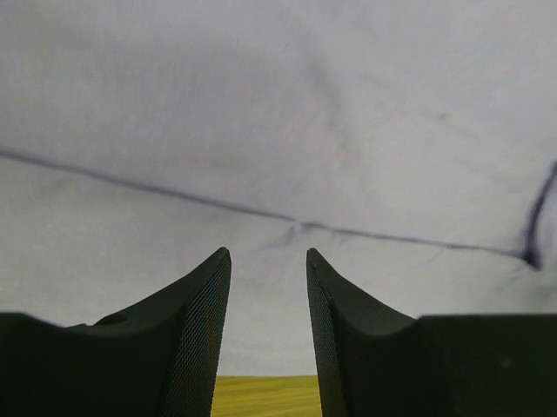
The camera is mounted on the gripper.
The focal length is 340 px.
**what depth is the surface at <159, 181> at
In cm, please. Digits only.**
18

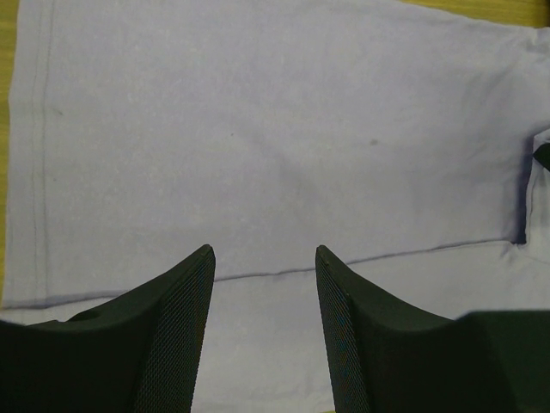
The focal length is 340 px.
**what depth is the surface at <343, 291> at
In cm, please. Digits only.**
9

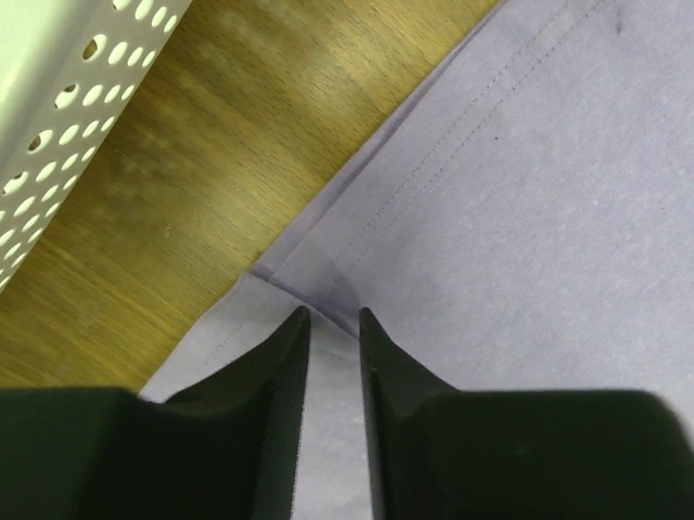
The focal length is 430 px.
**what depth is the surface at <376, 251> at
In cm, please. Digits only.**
15

